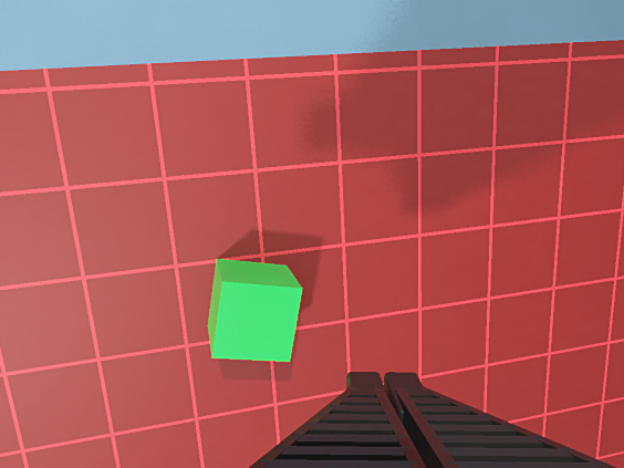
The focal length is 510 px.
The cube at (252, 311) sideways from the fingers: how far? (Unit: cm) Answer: 3.6cm to the left.
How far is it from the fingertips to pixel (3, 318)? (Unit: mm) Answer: 141mm.
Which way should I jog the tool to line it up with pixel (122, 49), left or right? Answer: Left.
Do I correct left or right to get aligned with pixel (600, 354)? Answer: Right.
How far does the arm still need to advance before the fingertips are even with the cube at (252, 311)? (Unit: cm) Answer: 5.3cm.
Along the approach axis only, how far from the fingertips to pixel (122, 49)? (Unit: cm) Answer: 6.5cm.
